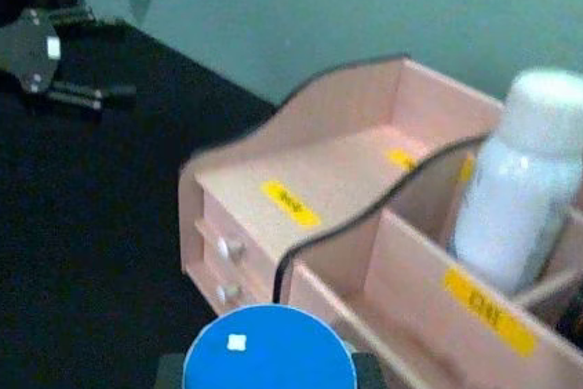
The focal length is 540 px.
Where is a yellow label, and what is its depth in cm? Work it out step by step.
Location: (481, 302)
Edge pixels: (446, 273), (534, 349)
Size in pixels = √((534 − 446)² + (349 − 273)²) = 116 px
Real size ≈ 4.9 cm
Depth = focal length × real size / size in pixels = 540 × 4.9 / 116 = 22.8 cm
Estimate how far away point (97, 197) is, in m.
0.477
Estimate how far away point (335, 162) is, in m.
0.377
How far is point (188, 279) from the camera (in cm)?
39.8
